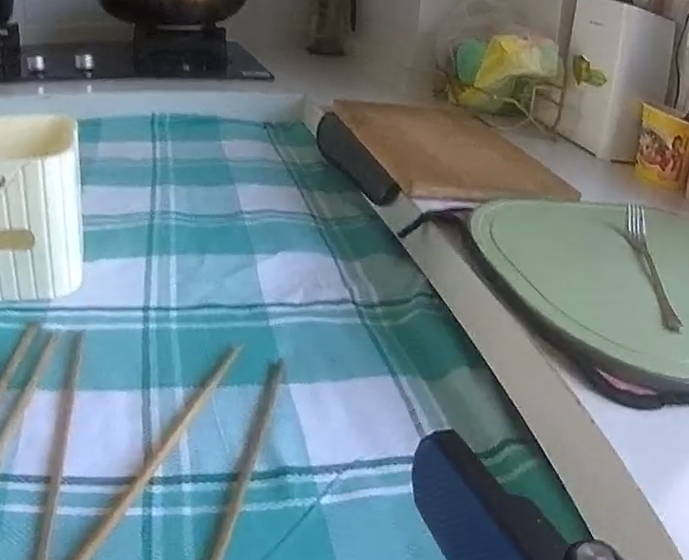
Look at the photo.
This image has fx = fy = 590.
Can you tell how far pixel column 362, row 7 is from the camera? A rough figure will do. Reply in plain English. The distance from the camera to pixel column 362, row 7 is 1214 millimeters.
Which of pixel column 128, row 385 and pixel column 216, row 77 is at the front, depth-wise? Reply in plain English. Measured from the camera, the closer of pixel column 128, row 385 and pixel column 216, row 77 is pixel column 128, row 385.
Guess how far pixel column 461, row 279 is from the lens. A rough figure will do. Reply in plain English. The camera is separated from pixel column 461, row 279 by 473 millimeters.
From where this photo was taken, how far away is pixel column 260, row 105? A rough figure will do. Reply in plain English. In this image, the depth of pixel column 260, row 105 is roughly 896 millimeters.
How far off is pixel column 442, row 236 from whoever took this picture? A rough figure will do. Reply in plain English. Pixel column 442, row 236 appears at a camera distance of 503 millimeters.
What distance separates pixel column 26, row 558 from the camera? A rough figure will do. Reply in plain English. The z-distance from the camera to pixel column 26, row 558 is 239 millimeters.
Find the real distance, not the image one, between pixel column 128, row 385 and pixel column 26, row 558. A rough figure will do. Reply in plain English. Pixel column 128, row 385 and pixel column 26, row 558 are 150 millimeters apart.
